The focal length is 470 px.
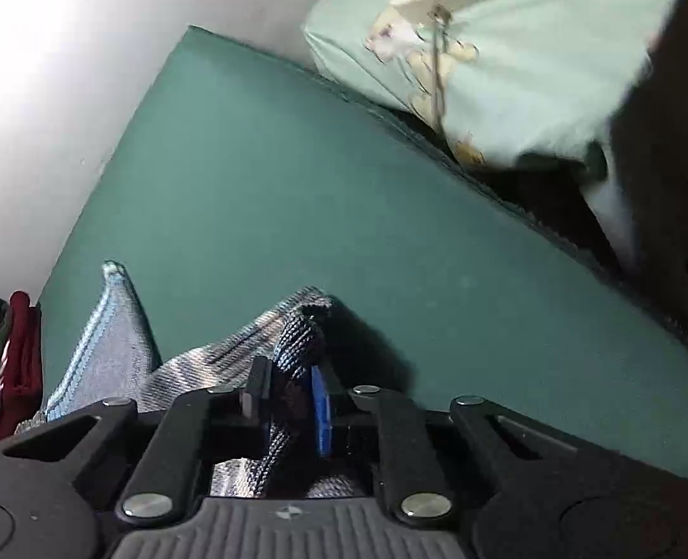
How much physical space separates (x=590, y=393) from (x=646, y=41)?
282mm

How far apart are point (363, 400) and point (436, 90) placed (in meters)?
0.369

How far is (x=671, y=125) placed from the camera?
0.297 m

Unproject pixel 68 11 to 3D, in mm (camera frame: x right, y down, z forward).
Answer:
(-338, -335, 448)

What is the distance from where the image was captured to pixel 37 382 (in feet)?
1.589

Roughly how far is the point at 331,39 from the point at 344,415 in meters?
0.549

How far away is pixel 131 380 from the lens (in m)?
0.294

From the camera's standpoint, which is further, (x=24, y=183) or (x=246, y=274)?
(x=24, y=183)

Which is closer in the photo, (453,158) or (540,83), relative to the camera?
(540,83)

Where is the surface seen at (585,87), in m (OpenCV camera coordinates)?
(0.176, -0.132, 0.287)

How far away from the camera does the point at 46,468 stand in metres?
0.058

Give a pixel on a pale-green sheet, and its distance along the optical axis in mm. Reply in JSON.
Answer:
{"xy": [549, 49], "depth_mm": 315}

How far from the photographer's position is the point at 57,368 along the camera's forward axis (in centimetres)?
45.5

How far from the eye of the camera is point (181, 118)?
0.429 meters

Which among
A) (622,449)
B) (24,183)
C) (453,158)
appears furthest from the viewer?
(24,183)

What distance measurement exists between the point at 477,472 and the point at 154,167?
0.439 metres

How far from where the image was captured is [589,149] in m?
0.291

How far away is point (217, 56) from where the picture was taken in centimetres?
42.5
